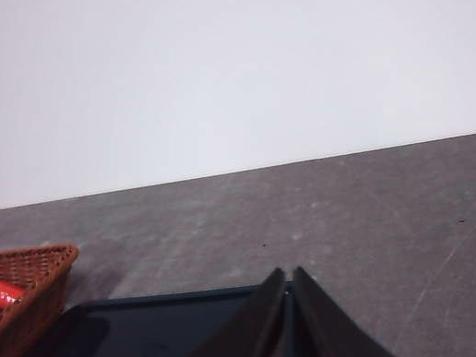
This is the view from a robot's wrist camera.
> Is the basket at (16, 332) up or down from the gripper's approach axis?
down
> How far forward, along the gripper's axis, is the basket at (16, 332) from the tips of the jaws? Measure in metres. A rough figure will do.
0.18m
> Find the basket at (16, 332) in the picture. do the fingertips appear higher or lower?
higher
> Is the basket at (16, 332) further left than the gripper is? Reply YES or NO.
YES
